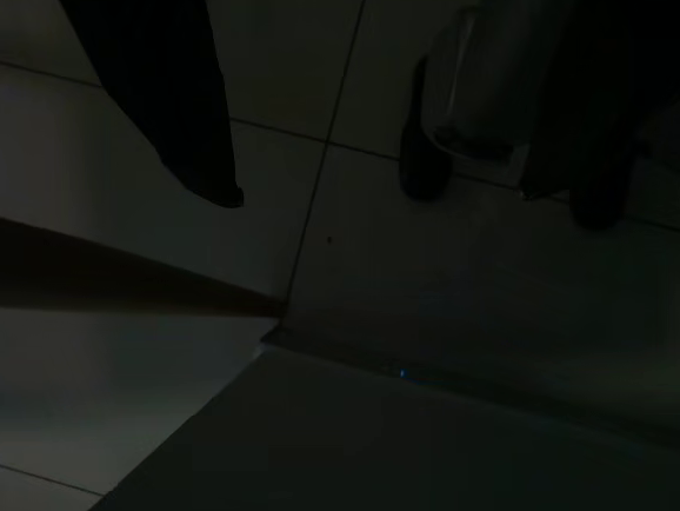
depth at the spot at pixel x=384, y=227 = 632 mm
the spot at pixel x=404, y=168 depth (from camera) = 610 mm
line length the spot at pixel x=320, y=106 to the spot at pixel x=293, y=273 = 231 mm
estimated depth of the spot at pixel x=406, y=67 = 617 mm
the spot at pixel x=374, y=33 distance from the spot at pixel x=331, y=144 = 157 mm
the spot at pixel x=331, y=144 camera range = 634 mm
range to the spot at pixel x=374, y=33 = 619 mm
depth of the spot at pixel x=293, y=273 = 649 mm
